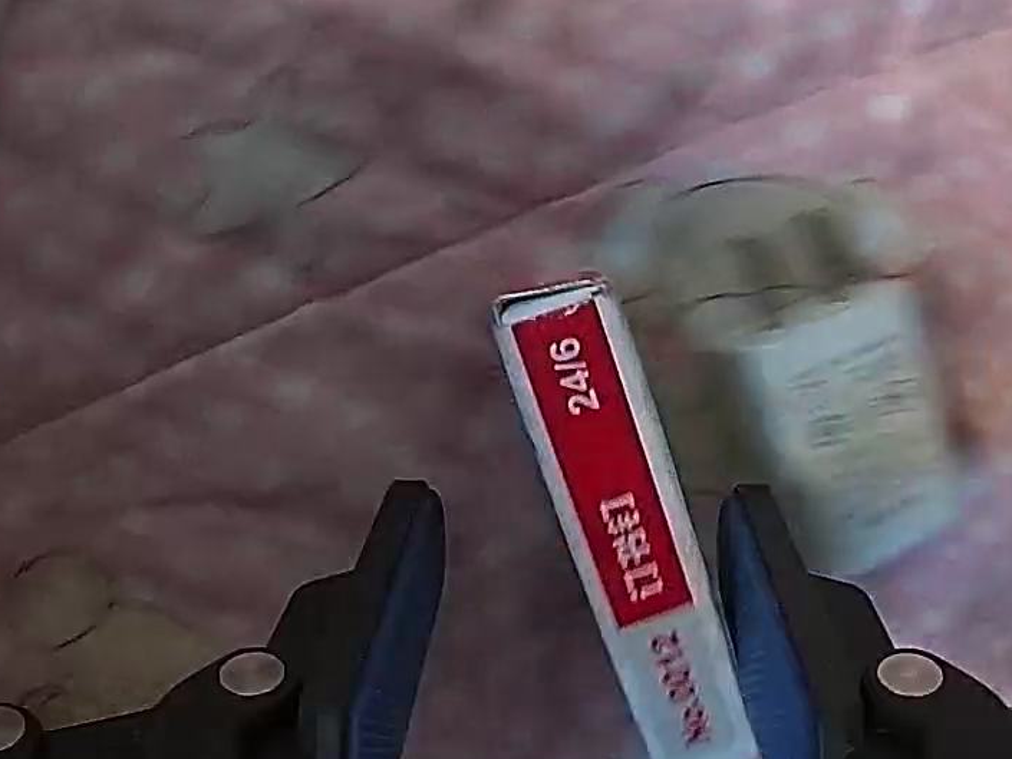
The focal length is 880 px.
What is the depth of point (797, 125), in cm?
15.2
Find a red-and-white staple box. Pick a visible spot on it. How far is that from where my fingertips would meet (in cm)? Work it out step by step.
Where the fingertips would meet: at (576, 505), depth ≈ 13.1 cm
Red-and-white staple box: at (620, 541), depth ≈ 10.4 cm
Forward = object depth − fingertip depth = 10.4 − 13.1 = -2.7 cm
Right of the fingertips ≈ 0.5 cm
Down from the fingertips ≈ -0.2 cm
Straight-line distance = √(forward² + right² + down²) = √((-2.7)² + 0.5² + (-0.2)²) = 2.8 cm
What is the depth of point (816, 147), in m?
0.153
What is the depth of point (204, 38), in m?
0.128
